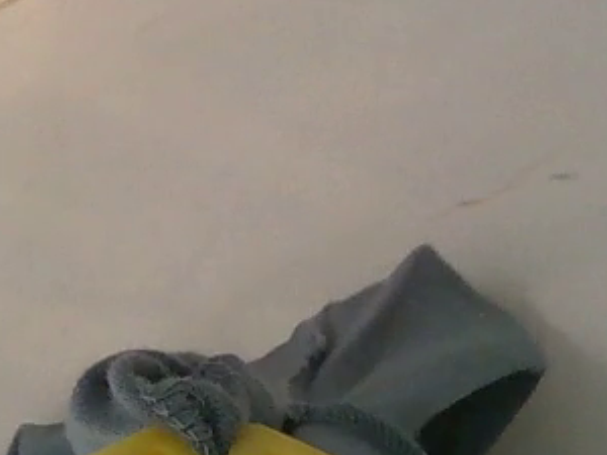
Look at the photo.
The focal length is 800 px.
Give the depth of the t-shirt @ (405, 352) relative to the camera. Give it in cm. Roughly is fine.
The depth is 34 cm.
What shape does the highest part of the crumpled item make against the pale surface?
It rises to a pointed, roughly triangular peak.
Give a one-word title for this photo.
Fabric
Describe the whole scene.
A crumpled grey-green piece of cloth, with visible stitching, lies on a plain pale surface. Something bright yellow shows at the bottom edge, and a couple of small dark marks are on the surface to the right.
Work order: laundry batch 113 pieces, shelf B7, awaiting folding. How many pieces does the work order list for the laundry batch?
The work order lists 113 pieces.
